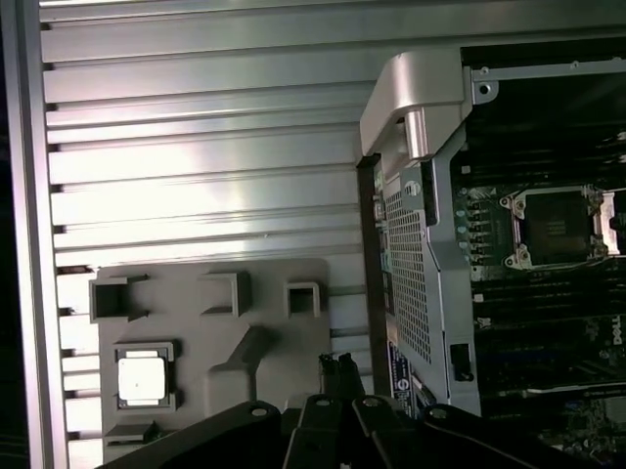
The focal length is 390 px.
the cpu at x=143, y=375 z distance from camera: 34.9 cm.
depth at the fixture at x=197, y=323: 36.4 cm.
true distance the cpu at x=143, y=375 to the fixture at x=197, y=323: 6.5 cm.
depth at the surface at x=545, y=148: 35.6 cm.
